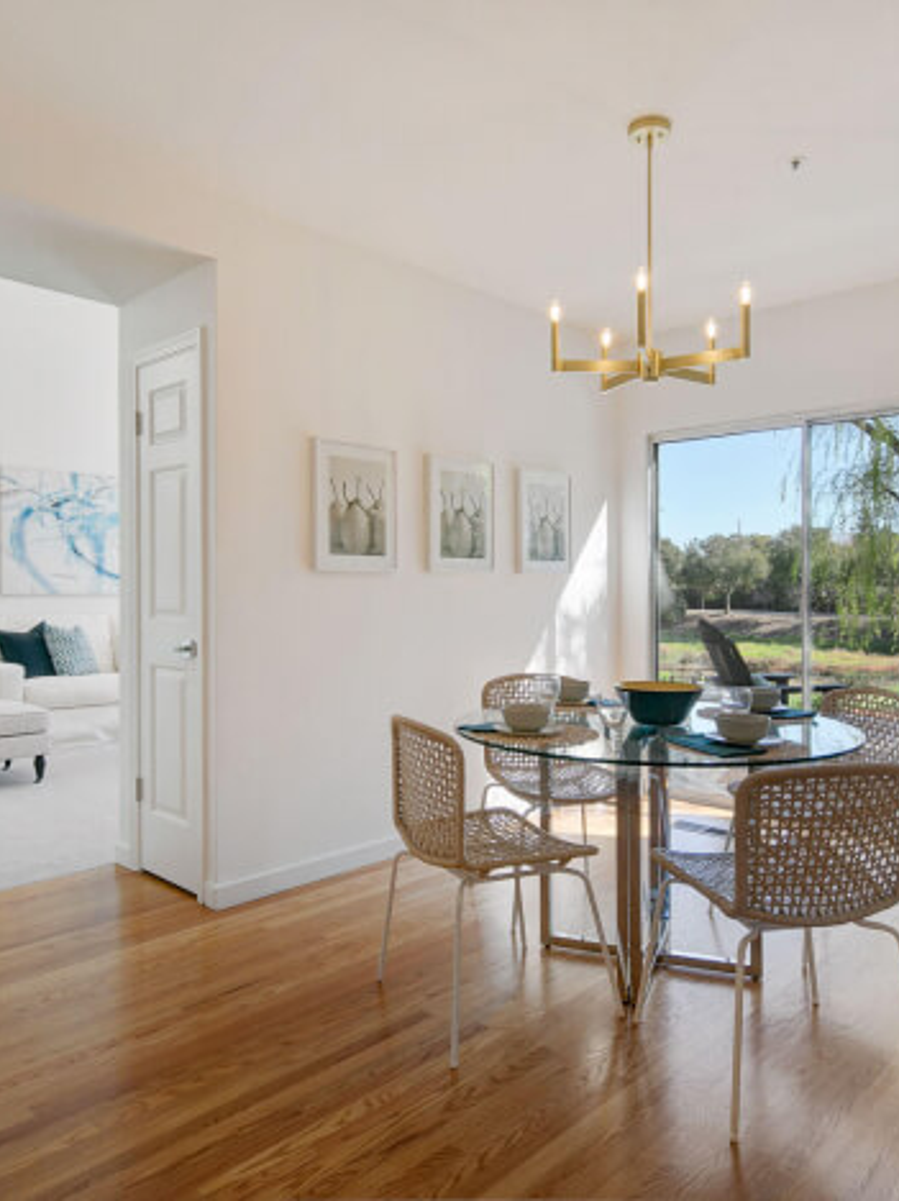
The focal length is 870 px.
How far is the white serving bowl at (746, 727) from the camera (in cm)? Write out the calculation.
Opposite edges: (715, 726), (770, 730)
Real size ~ 14.5 cm
Size in pixels = sqrt((770 - 715)**2 + (730 - 726)**2) = 55 px
Depth = focal length * real size / size in pixels = 870 * 14.5 / 55 = 229.4 cm
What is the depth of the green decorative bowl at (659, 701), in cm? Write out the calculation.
Opposite edges: (618, 691), (702, 691)
Real size ~ 25.2 cm
Size in pixels = 702 - 618 = 84 px
Depth = focal length * real size / size in pixels = 870 * 25.2 / 84 = 261.0 cm
